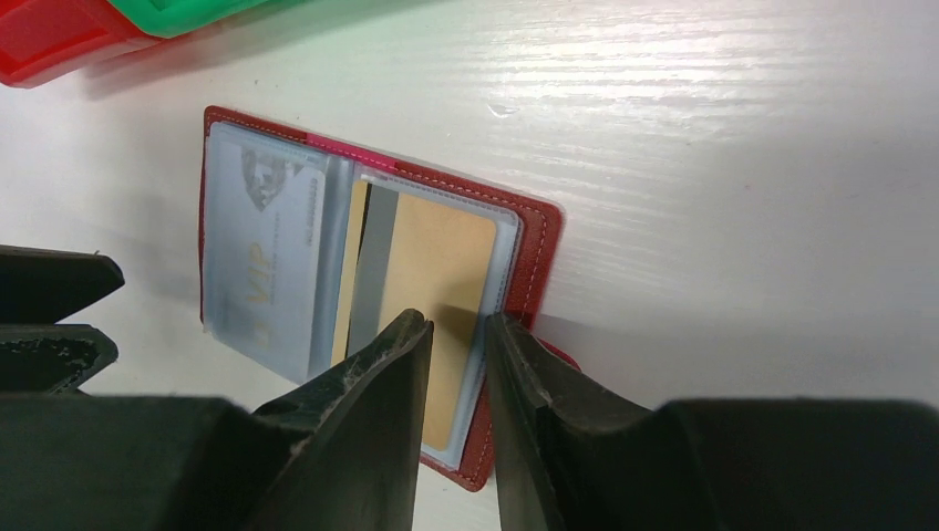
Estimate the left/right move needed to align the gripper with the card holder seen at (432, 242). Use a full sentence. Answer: The left/right gap between the gripper fingers and the card holder seen at (432, 242) measures 0.9 cm to the left.
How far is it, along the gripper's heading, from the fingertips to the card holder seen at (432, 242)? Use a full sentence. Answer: The axial distance from the jaws to the card holder seen at (432, 242) is 2.5 cm.
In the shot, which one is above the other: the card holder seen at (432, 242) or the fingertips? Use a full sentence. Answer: The card holder seen at (432, 242) appears above the fingertips in the shot.
